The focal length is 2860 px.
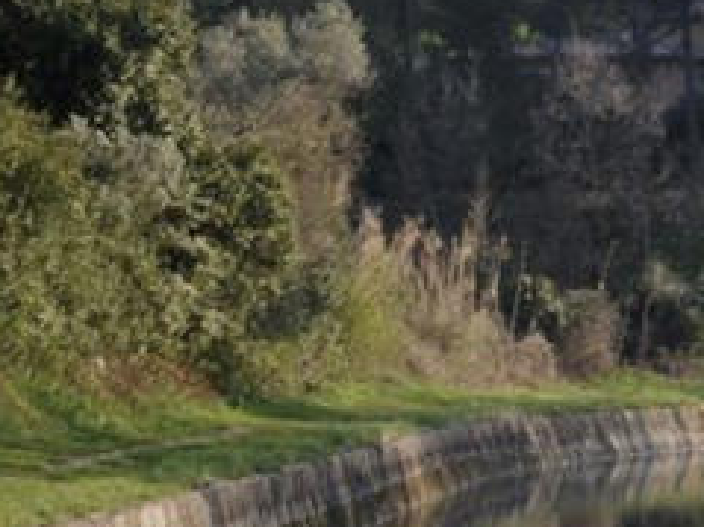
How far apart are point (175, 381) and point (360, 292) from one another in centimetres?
986

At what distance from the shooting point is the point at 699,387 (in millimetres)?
68418

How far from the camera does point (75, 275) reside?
43337 mm

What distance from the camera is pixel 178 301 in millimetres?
48013

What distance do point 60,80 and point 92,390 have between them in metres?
5.42

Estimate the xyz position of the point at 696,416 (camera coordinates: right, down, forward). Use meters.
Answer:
(7.63, 3.40, 63.57)

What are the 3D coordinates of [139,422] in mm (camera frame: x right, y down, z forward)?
(-3336, 2501, 44931)

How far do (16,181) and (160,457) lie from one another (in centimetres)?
513

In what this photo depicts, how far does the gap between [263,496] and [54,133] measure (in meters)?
8.72

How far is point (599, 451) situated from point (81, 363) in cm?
1660

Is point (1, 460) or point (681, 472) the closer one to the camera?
point (1, 460)

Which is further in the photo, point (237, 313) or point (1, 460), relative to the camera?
point (237, 313)

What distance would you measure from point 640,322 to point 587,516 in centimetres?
2745

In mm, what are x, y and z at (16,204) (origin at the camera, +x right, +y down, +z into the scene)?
(-4924, -864, 41949)

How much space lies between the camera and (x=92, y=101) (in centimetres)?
4735

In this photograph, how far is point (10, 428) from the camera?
40.6 meters

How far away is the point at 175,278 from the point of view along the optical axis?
1908 inches

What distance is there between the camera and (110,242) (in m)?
45.4

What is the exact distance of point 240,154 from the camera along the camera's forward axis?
173 ft

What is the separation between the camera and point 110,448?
4095cm
